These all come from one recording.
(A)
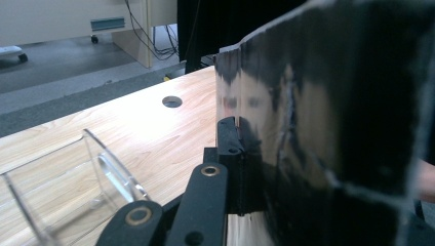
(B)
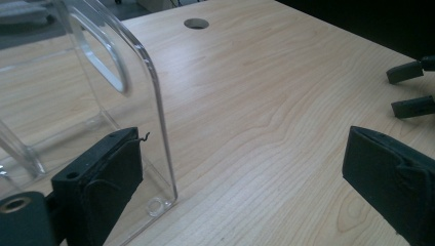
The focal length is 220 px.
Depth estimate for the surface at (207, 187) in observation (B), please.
about 0.7 ft
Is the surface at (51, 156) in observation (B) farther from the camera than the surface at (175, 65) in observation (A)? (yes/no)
no
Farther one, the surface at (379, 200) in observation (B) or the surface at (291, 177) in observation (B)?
the surface at (291, 177) in observation (B)
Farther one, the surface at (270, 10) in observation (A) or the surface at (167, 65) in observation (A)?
the surface at (167, 65) in observation (A)
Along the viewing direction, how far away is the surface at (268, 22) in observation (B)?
about 1.5 ft
